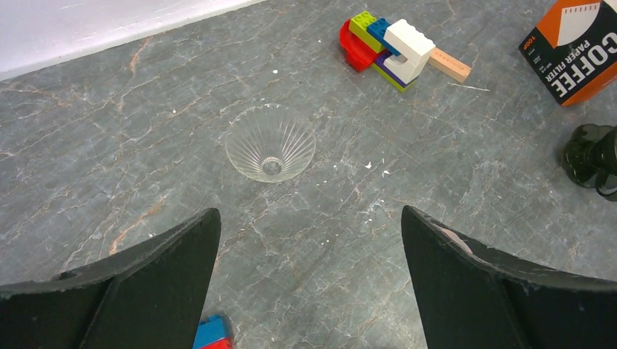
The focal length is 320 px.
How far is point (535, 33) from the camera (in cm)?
51.5
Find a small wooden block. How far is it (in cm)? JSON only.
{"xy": [442, 61], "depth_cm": 50.2}
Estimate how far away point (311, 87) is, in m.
0.472
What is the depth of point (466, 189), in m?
0.425
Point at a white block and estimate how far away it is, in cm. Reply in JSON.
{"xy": [407, 40], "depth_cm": 42.3}
